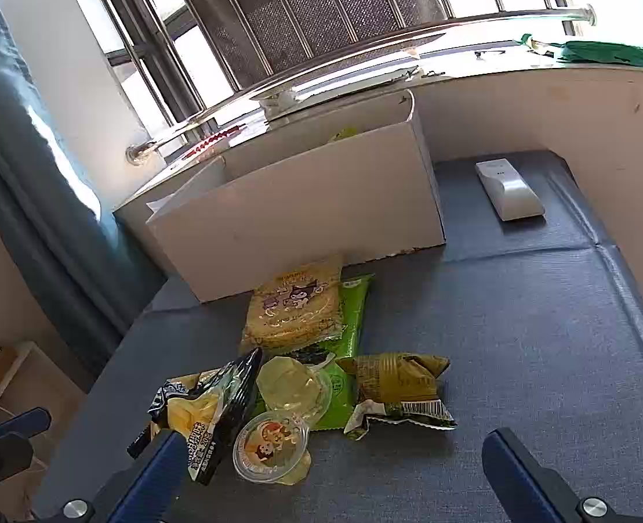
<question>i need the depth for the spot at pixel 400,198</question>
<answer>29.8 cm</answer>
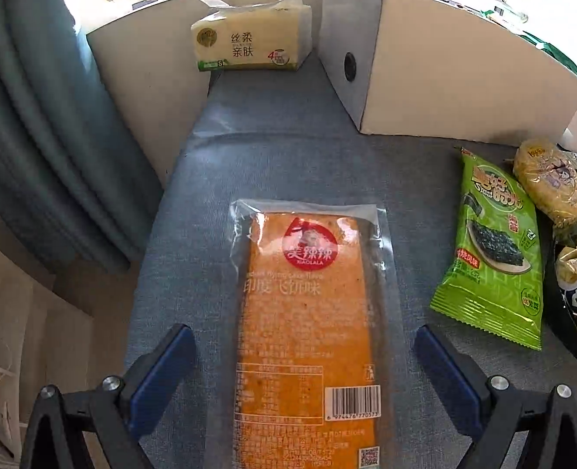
<question>i need the depth for the spot at pixel 103,369</question>
<answer>59.3 cm</answer>
